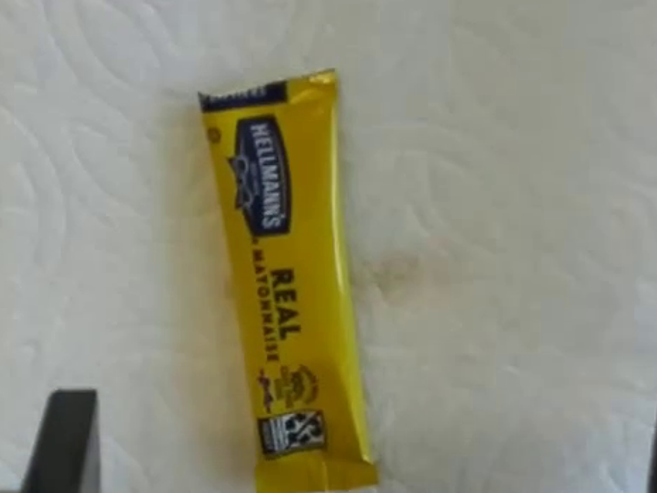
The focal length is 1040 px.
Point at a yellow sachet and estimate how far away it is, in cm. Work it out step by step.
Pixel: (270, 122)
Endpoints: (235, 292), (347, 278)
Size in pixels = sqrt((347 - 235)**2 + (292 - 278)**2) = 113 px
True size ~ 2.5 cm
Depth = focal length * true size / size in pixels = 1040 * 2.5 / 113 = 23.0 cm
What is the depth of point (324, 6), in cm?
21.0
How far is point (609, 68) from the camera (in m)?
0.20
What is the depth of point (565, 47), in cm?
20.3
